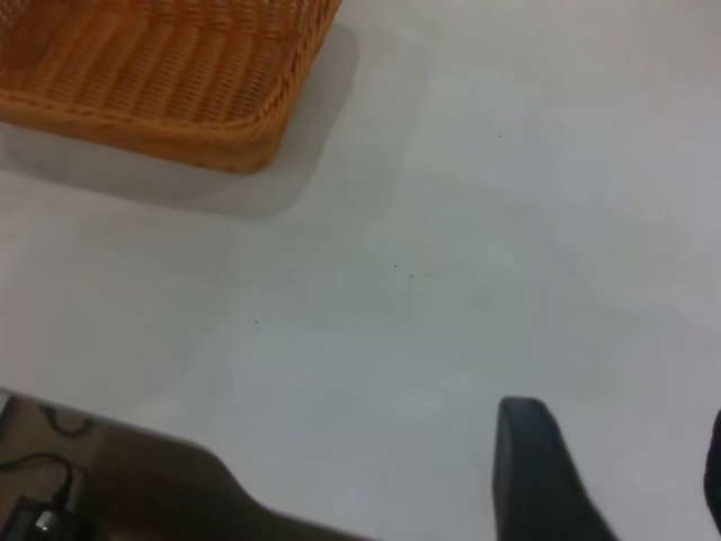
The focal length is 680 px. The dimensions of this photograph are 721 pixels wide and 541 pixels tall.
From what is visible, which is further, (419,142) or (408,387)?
(419,142)

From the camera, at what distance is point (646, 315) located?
45.6 cm

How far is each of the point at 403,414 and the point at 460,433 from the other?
0.118ft

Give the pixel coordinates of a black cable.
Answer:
(65,486)

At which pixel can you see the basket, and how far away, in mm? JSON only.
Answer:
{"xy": [170, 79], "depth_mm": 535}

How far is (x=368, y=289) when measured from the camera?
0.47 meters

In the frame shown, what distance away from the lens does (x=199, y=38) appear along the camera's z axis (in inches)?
21.83

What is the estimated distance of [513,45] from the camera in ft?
1.85

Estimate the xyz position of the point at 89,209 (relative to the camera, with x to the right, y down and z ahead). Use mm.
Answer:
(-190, -48, 495)

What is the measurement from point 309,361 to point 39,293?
189 mm

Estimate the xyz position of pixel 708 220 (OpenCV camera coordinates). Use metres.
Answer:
(0.249, -0.039, 0.488)

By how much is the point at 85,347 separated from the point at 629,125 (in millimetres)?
424

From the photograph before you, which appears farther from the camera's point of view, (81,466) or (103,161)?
(81,466)

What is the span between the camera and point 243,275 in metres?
0.47

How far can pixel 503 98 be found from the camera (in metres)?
0.54

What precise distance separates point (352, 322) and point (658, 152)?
0.27 metres

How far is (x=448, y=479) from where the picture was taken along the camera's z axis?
409 millimetres

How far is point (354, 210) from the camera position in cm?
49.4
